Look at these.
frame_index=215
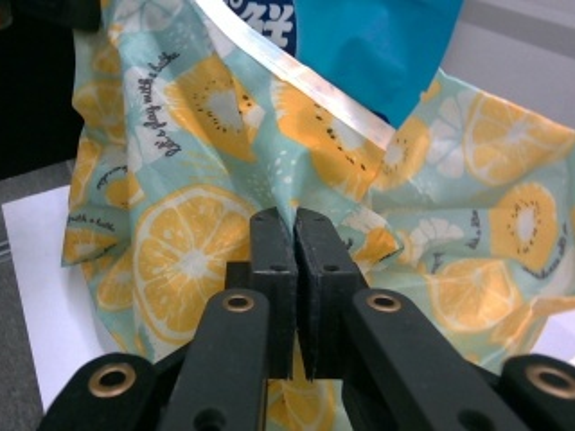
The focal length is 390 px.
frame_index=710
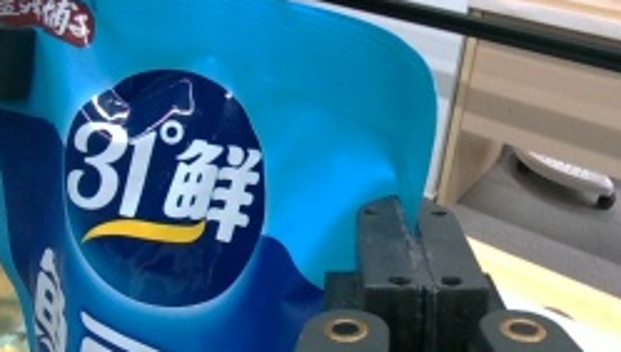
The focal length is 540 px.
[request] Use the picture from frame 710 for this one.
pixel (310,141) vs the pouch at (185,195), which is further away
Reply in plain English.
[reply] the pouch at (185,195)
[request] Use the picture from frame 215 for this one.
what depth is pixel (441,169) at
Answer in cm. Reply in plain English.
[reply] I'd estimate 15.5 cm.
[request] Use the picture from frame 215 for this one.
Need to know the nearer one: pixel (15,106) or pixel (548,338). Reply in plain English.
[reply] Pixel (548,338) sits closer.
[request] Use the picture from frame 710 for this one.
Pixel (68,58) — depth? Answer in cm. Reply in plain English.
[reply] Approximately 16.6 cm.
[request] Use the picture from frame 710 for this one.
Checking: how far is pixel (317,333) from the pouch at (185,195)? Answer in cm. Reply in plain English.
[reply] ~8.9 cm
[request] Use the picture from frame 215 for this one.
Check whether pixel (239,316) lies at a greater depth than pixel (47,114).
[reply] No.
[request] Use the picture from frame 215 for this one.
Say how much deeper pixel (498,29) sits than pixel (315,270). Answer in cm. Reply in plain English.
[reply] 129.9 cm, approximately.
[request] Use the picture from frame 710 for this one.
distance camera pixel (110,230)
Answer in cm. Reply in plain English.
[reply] The camera is 16.5 cm from pixel (110,230).
